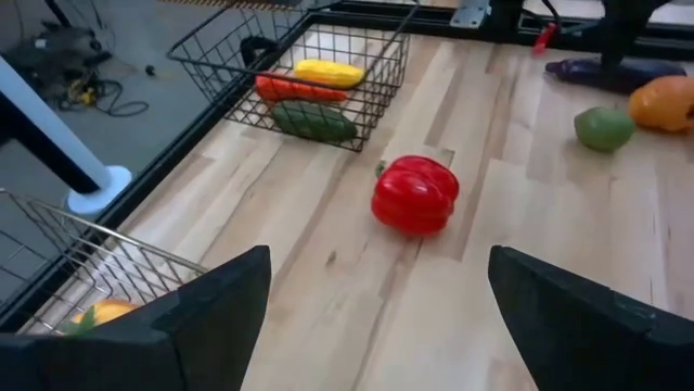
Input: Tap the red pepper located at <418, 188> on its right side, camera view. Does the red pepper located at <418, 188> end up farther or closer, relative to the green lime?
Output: farther
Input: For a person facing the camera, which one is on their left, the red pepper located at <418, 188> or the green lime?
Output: the green lime
